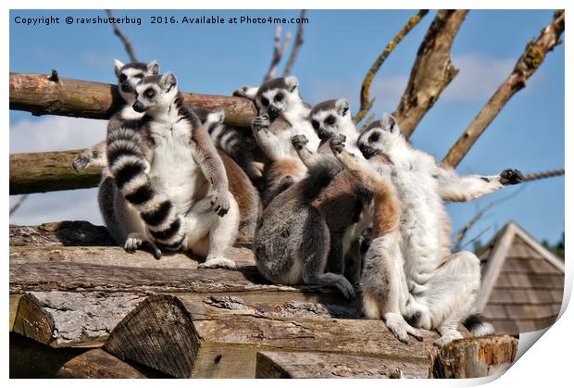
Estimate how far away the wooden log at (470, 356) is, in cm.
368.9
